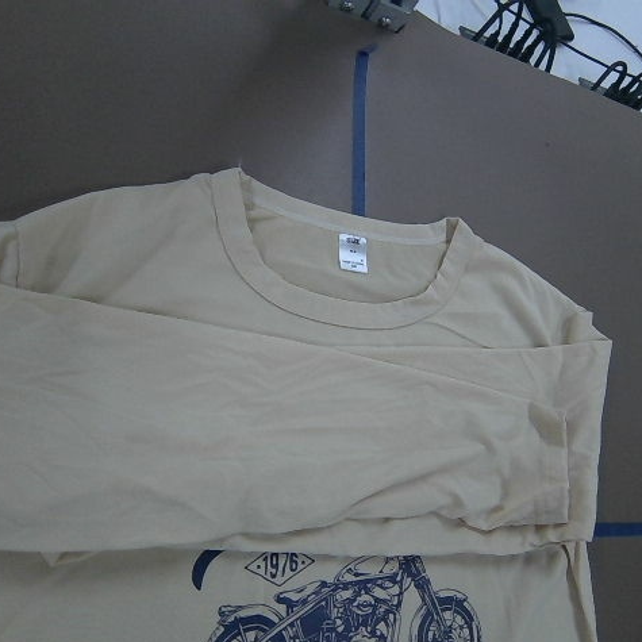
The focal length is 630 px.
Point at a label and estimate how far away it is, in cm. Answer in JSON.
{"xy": [352, 246], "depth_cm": 42.3}
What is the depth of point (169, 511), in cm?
32.0
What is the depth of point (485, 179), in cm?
50.3
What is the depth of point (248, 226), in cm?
38.4
